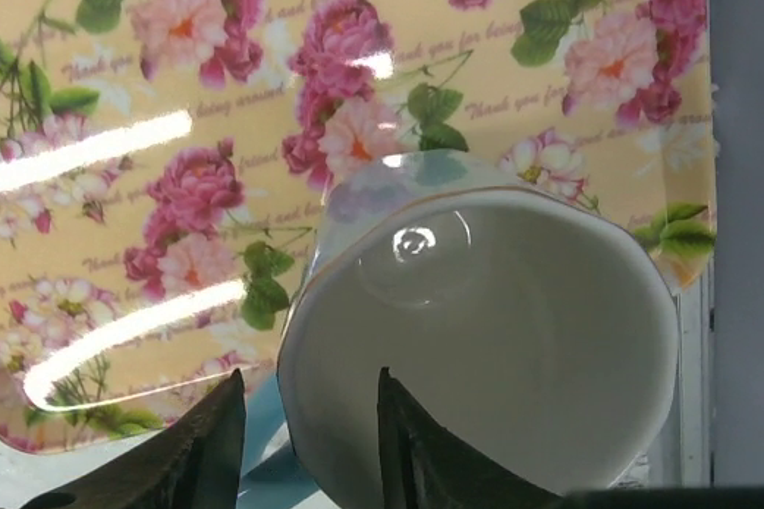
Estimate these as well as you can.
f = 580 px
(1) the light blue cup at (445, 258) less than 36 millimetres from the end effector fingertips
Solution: no
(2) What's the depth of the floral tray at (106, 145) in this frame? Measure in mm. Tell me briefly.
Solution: I'd estimate 210 millimetres.
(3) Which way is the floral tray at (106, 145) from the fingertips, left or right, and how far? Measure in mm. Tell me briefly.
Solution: Something like 77 millimetres left.
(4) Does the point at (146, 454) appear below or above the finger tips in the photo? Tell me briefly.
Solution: The point at (146, 454) appears below the finger tips in the photo.
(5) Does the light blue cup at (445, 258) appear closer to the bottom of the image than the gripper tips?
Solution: No.
